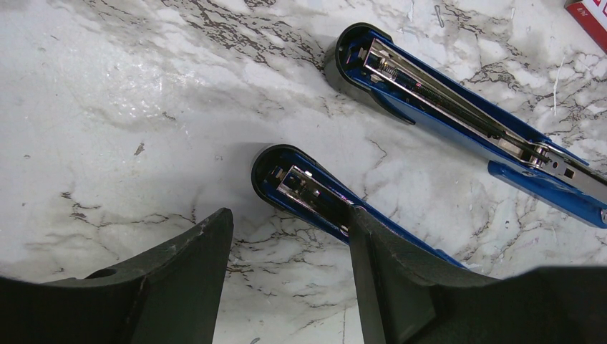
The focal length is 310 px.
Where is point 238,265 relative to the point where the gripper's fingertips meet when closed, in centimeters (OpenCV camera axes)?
(-2.9, 2.9, 1.5)

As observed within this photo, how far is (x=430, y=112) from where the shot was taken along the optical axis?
6.09 inches

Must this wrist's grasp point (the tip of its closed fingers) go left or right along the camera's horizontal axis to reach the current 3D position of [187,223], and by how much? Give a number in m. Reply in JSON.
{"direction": "left", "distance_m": 0.051}

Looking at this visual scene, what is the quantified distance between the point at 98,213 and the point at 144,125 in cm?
4.5

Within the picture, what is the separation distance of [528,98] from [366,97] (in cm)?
12.8

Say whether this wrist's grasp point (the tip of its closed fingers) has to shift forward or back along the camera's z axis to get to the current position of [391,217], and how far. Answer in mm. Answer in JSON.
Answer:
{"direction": "forward", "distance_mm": 41}

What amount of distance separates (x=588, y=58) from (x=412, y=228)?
0.581 ft

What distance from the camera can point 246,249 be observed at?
6.46 inches

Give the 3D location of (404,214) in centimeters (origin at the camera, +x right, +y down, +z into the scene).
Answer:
(6.1, 2.4, 19.3)

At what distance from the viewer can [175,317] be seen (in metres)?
0.081

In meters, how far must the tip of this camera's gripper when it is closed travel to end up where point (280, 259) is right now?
0.036

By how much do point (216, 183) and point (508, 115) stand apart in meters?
0.161

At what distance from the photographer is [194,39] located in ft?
0.450

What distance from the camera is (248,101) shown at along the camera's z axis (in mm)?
150

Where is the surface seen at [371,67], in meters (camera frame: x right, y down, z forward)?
(0.029, -0.048, 0.139)

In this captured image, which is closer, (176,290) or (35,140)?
(176,290)

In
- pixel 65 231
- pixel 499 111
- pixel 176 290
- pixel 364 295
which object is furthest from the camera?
pixel 499 111

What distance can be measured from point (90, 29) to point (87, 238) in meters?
0.089

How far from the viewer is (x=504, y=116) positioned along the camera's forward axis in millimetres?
170

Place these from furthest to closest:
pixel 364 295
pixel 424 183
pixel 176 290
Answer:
pixel 424 183
pixel 364 295
pixel 176 290

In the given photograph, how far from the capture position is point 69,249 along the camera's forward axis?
0.137 metres

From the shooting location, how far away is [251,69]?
0.484 feet

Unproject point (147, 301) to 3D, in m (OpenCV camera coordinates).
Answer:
(-0.034, 0.027, 0.066)

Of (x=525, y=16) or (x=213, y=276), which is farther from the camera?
(x=525, y=16)

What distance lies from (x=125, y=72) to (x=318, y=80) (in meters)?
0.088

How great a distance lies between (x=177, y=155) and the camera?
144mm

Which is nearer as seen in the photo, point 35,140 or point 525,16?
point 35,140
